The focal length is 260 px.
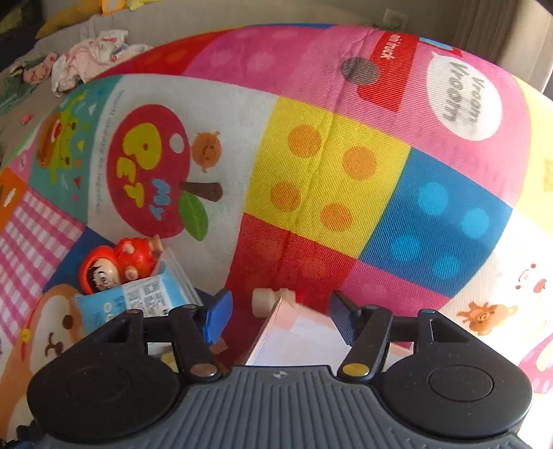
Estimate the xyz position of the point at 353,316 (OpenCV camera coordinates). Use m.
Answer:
(0.029, 0.033, 0.097)

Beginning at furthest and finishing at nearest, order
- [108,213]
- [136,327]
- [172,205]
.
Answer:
[108,213], [172,205], [136,327]

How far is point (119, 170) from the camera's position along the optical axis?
227 millimetres

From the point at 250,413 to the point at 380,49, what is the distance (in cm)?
23.2

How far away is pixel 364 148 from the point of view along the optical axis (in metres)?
0.164

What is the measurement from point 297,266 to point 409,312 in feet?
0.381

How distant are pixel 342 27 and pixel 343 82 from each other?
84mm

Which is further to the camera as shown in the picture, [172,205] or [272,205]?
[172,205]

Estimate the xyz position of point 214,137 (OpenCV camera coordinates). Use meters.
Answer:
(-0.052, -0.076, 0.190)

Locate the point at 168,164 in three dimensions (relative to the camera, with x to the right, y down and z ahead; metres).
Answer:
(-0.099, -0.061, 0.209)

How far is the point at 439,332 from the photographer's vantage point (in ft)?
0.245

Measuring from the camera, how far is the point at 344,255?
0.200m

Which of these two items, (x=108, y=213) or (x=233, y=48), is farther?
(x=108, y=213)

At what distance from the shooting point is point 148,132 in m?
0.204

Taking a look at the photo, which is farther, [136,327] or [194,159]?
[194,159]

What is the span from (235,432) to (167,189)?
0.221m

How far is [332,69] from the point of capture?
161mm

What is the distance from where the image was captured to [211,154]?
19.6 centimetres

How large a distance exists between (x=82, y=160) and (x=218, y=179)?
0.200 meters

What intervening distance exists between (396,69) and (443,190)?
0.320ft

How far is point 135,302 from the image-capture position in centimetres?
17.9

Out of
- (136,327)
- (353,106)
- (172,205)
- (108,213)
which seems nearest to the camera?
(136,327)

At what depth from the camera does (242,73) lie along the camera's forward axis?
176 millimetres
